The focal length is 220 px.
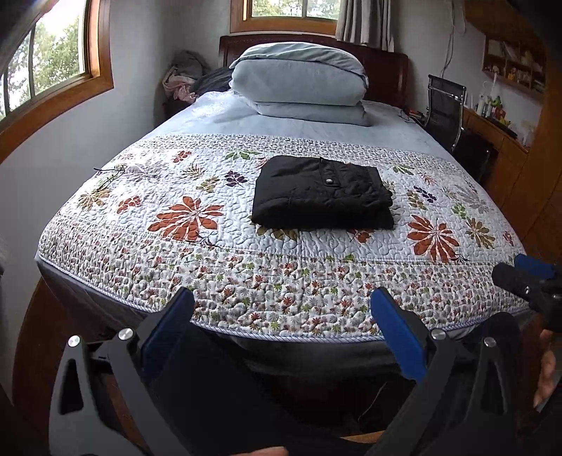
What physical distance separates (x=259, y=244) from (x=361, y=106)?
3.476 feet

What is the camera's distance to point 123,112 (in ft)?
3.716

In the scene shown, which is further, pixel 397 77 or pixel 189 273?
pixel 397 77

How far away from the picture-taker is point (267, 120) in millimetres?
1040

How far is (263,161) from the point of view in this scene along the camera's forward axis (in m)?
0.704

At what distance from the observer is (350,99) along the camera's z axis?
0.951 metres

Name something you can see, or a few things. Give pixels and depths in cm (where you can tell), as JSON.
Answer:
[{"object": "black pants", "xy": [321, 193], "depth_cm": 45.0}, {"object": "floral quilt", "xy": [196, 245], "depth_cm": 41.0}, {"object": "black chair", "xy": [444, 105], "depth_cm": 109.3}, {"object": "wooden desk", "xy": [492, 140]}]

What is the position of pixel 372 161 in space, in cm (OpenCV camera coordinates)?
(34.4, -26.8, 75.3)

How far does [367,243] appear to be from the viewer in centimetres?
44.0

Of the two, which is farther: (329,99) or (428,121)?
(428,121)

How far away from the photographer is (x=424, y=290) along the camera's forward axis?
1.170ft

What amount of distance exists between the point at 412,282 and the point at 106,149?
1.797m

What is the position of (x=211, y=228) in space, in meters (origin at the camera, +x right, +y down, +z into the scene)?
(-0.152, -0.006, 0.449)

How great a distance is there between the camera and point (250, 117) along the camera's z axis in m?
1.057

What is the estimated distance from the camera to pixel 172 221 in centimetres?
45.3

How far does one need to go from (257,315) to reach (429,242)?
429 mm

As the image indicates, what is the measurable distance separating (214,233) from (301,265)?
0.191 metres
